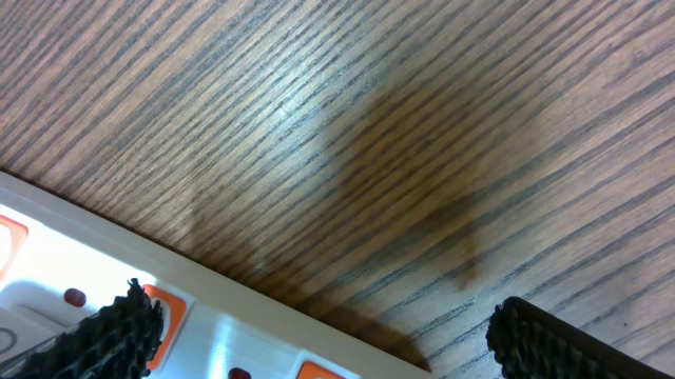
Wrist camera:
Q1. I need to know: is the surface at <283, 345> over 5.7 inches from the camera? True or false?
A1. False

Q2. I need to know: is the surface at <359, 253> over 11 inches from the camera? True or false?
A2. False

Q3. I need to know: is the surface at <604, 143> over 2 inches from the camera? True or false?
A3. True

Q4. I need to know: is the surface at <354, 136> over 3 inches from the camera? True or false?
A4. True

